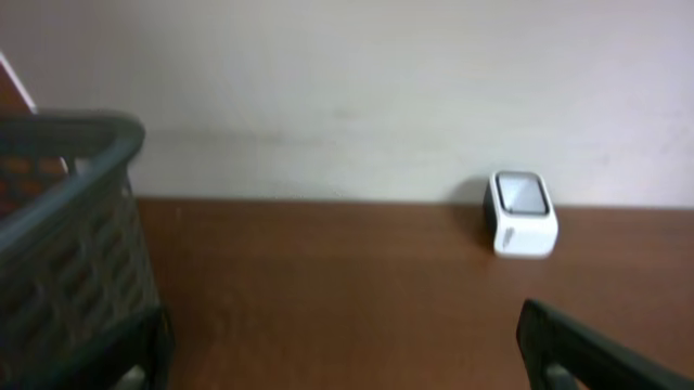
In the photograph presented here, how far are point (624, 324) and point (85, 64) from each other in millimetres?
865

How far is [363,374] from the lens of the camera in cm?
39.9

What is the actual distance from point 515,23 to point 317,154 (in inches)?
14.24

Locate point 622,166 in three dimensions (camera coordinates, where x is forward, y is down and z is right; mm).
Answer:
(606, -51, 478)

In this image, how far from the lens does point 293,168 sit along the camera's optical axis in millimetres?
644

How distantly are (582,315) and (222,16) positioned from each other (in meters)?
0.644

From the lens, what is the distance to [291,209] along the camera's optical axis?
64.9 cm

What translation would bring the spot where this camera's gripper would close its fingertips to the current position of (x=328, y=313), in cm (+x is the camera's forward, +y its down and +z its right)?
(37.1, 12.3, -2.6)

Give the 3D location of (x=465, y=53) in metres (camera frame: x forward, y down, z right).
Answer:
(0.515, -0.209, 0.173)

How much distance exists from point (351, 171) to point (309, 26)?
25.0cm

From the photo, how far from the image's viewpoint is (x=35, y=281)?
197mm

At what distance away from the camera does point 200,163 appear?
0.647m

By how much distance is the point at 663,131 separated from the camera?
567 millimetres

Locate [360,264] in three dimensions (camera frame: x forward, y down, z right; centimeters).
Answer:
(53.8, 10.6, 1.9)

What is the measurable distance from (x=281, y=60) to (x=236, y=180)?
0.246 m

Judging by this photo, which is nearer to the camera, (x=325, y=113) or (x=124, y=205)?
(x=124, y=205)

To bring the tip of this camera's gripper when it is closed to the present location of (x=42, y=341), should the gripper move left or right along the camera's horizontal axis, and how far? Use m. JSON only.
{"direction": "left", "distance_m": 0.182}

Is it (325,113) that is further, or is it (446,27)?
(325,113)

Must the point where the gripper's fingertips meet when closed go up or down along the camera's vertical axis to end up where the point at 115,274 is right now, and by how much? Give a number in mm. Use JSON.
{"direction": "down", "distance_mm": 27}

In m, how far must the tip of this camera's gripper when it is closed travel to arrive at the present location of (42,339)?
0.220

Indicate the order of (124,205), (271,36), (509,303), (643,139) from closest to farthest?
1. (124,205)
2. (509,303)
3. (271,36)
4. (643,139)

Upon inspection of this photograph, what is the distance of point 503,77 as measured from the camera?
53.2cm

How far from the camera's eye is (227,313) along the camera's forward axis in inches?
18.34

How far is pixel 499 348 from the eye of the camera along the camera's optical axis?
423mm

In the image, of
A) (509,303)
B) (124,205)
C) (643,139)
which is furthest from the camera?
(643,139)

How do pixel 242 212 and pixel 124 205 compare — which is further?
pixel 242 212

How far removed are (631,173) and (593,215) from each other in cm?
9.5
